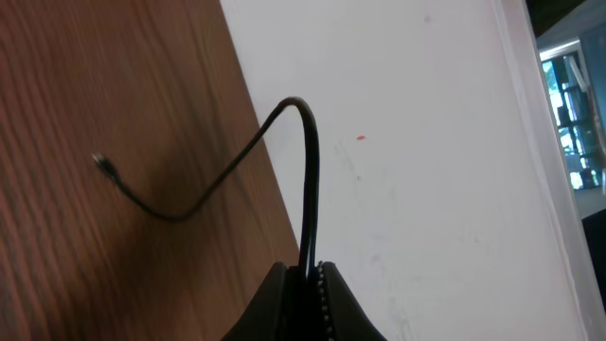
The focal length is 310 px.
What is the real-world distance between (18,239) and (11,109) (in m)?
0.113

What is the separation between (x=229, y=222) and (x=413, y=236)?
252 mm

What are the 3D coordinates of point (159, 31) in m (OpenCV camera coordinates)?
(-0.191, -0.182, 0.400)

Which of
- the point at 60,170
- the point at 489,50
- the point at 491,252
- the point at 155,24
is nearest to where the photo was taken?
the point at 60,170

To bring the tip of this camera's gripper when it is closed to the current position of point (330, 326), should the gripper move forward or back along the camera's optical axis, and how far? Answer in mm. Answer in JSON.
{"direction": "back", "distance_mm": 33}

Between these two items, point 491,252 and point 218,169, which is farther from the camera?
point 218,169

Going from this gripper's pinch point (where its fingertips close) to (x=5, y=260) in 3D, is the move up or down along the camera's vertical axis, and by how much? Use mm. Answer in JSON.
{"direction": "down", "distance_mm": 39}

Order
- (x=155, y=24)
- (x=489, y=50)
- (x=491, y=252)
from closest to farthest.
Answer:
(x=489, y=50) < (x=491, y=252) < (x=155, y=24)

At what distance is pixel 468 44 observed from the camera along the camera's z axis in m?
0.334

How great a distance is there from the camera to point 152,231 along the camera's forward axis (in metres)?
0.341

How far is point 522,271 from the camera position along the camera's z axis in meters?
0.354

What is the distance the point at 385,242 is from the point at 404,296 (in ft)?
0.277

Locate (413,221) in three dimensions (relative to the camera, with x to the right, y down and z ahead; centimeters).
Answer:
(14.5, 6.7, 41.1)

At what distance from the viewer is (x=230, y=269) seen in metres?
0.412

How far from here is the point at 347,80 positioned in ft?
1.364

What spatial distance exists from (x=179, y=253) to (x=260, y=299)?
0.329 m

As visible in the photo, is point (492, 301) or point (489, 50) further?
point (492, 301)

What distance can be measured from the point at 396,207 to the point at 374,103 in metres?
0.143

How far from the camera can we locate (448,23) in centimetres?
33.9

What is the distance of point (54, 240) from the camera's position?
27.1 cm

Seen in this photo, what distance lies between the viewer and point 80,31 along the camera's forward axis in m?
0.323

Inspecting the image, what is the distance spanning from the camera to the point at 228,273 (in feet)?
1.343

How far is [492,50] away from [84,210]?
44.6 cm

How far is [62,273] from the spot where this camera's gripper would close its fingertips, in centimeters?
28.3

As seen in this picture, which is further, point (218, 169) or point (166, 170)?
point (218, 169)

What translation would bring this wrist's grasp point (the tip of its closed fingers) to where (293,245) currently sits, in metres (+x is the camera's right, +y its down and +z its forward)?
(-0.019, 0.094, 0.427)

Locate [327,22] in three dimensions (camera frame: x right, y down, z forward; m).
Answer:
(0.030, -0.200, 0.412)
